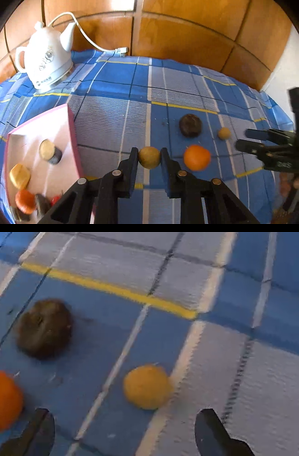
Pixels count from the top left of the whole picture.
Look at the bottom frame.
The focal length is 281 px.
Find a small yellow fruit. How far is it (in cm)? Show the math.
Pixel: (147, 387)
Endpoints: (126, 399), (168, 376)
Size in pixels = √((168 - 126)² + (399 - 376)²) = 48 px
True size ≈ 2.8 cm
Depth = focal length · true size / size in pixels = 281 · 2.8 / 48 = 16.4 cm
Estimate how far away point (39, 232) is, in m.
0.262
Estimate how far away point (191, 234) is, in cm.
22.4
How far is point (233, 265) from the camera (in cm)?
20.2
